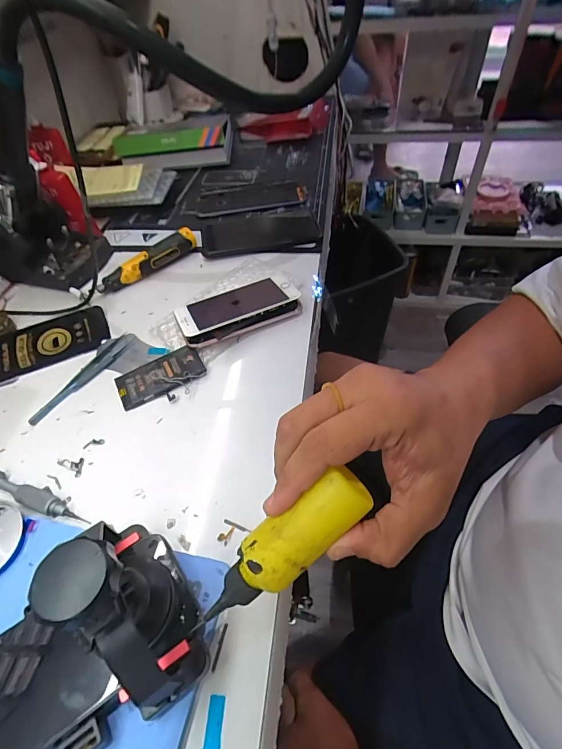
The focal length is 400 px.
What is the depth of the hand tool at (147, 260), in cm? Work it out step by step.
Edge pixels: (97, 288), (195, 235)
Physical span across the line of sight ≈ 14.7 cm
Apparent span = √((195 - 97)² + (288 - 235)²) = 111 px
Depth = focal length × physical span / apparent span = 400 × 14.7 / 111 = 53.0 cm
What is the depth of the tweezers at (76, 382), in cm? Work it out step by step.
Edge pixels: (30, 425), (129, 334)
Physical span across the line of sight ≈ 14.2 cm
Apparent span = √((129 - 30)² + (425 - 334)²) = 134 px
Depth = focal length × physical span / apparent span = 400 × 14.2 / 134 = 42.4 cm
